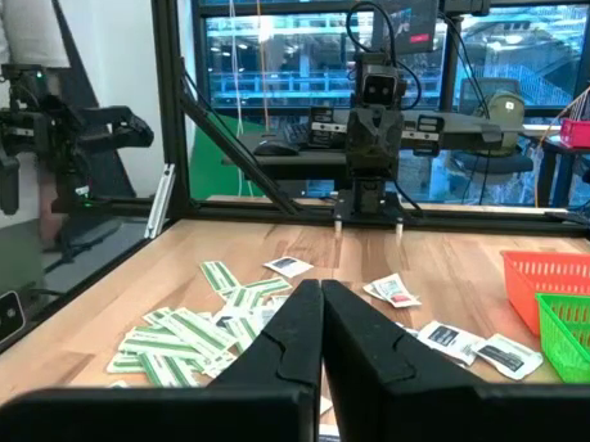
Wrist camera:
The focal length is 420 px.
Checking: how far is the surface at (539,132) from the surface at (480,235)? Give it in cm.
About 192.3 cm, straight-line.
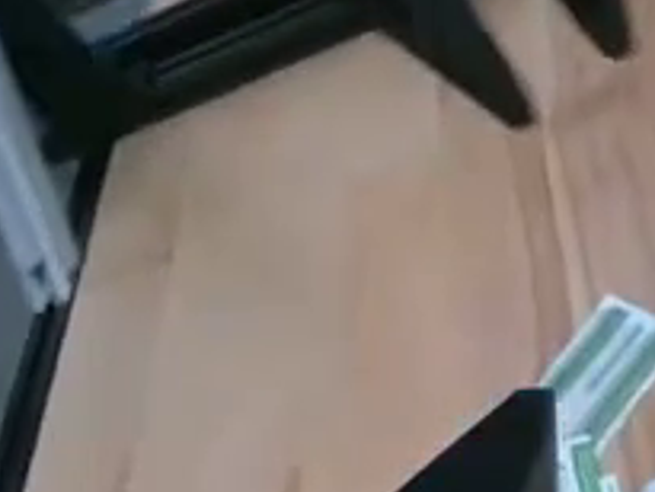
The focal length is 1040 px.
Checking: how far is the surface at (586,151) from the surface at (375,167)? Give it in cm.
About 9.9 cm, straight-line.
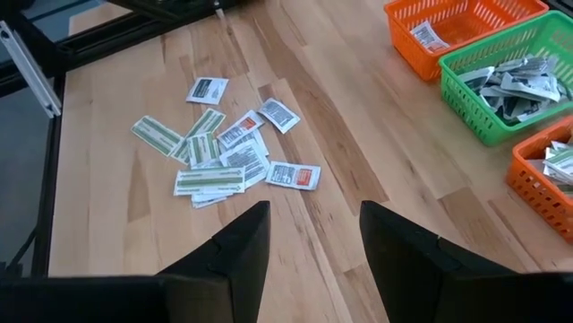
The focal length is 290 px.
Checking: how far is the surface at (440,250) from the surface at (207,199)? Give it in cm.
About 31.4 cm, straight-line.
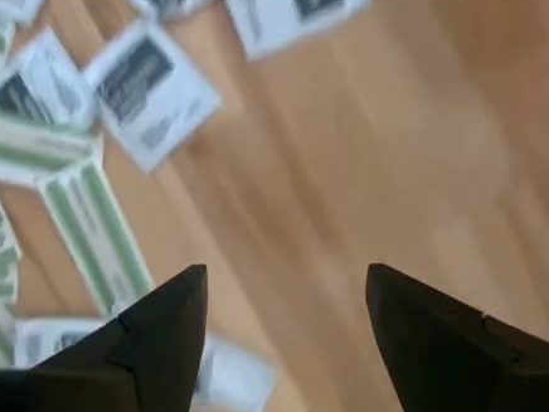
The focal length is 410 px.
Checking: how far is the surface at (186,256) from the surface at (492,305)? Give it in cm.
About 14.0 cm, straight-line.
